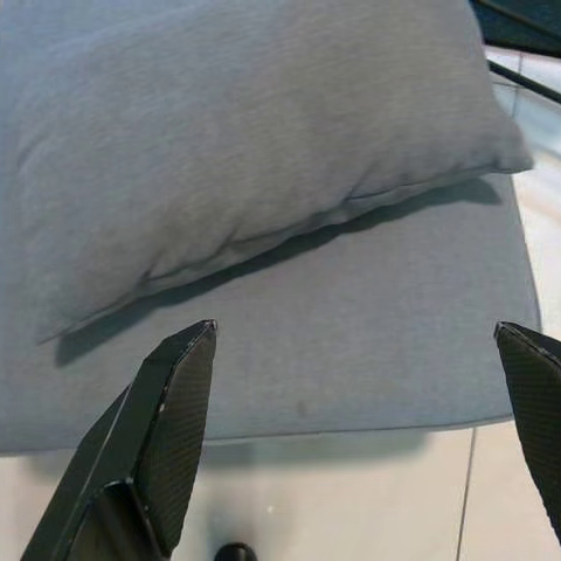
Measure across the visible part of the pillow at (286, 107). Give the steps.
True size ≈ 43.3 cm
Edge pixels: (18, 203), (480, 38)
Size in the image = √((480 − 18)² + (203 − 38)²) = 491 px
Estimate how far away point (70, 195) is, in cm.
32.9
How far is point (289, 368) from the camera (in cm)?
37.8
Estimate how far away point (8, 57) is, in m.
0.496
